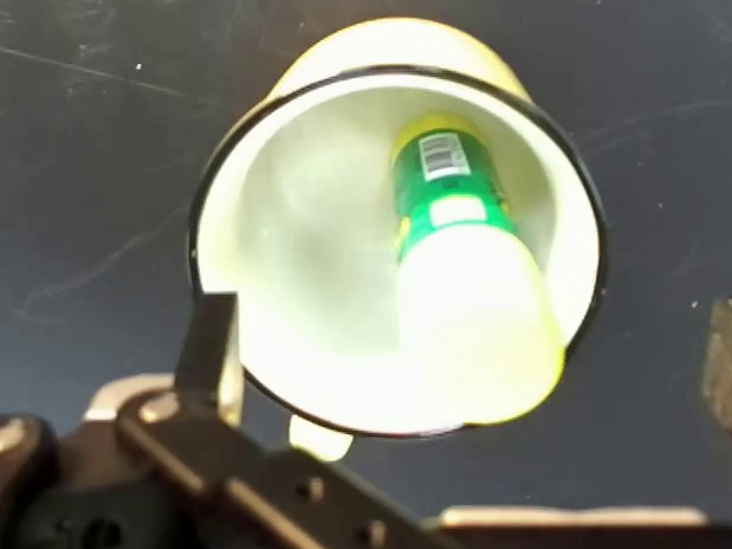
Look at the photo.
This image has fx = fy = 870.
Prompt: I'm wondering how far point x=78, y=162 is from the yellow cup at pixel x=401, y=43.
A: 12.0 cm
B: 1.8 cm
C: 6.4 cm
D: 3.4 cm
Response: A

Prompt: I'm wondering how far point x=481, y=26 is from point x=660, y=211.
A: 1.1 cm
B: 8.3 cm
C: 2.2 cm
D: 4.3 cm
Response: B

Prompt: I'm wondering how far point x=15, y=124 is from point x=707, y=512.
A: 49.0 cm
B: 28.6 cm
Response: B

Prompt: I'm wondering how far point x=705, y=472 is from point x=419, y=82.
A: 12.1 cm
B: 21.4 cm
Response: B

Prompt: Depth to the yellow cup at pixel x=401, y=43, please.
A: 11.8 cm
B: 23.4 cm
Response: B

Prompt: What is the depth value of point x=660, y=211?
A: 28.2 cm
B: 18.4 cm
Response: A

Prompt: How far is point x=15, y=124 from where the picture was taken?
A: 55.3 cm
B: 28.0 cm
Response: B

